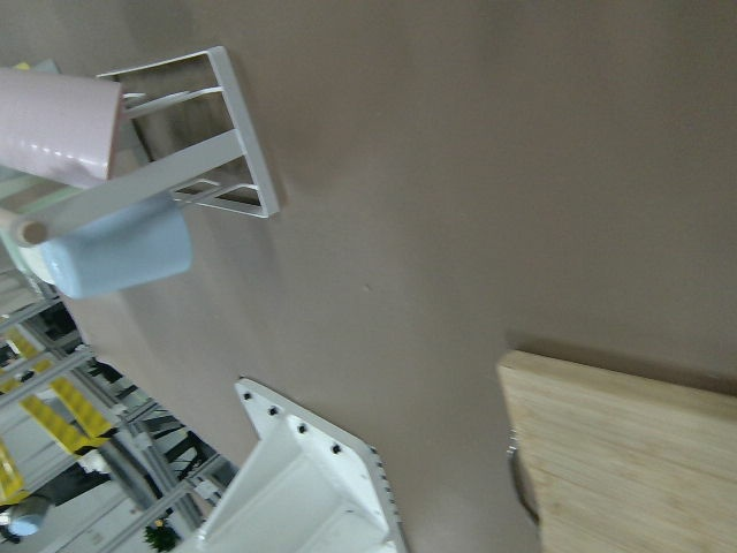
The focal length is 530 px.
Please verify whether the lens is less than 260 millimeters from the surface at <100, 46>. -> nope
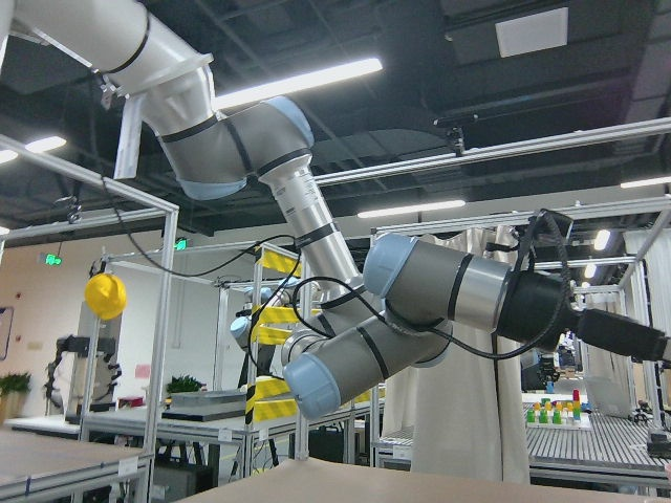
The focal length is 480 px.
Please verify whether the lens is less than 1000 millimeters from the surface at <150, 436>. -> nope
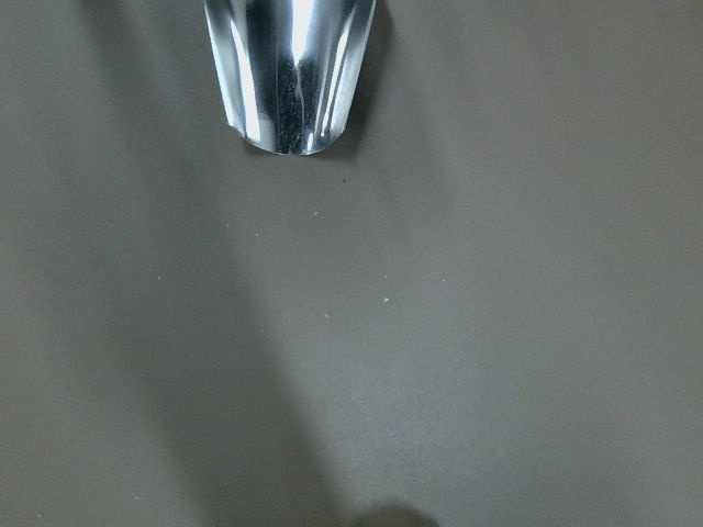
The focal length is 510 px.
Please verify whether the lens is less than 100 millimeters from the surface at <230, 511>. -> nope
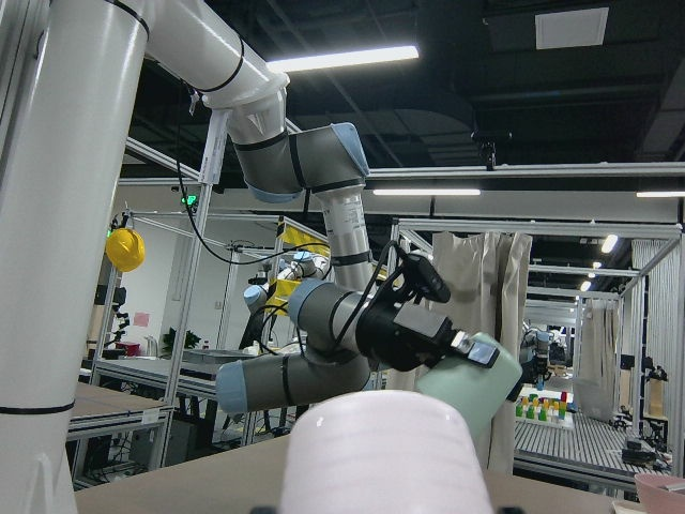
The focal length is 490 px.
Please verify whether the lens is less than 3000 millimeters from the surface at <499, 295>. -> yep
